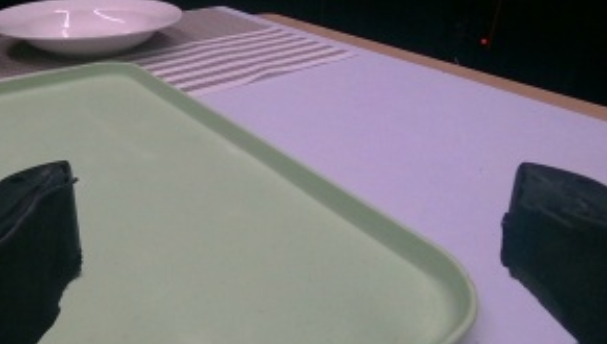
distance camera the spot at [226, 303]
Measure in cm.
Close to 19.4 cm.
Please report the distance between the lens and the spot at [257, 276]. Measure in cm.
Roughly 20.9 cm from the viewpoint.
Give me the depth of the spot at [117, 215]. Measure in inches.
It's roughly 9.2 in from the lens.
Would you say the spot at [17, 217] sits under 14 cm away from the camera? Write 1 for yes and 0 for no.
1
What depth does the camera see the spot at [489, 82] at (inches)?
Close to 19.1 in.
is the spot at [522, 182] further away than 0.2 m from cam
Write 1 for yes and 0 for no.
0
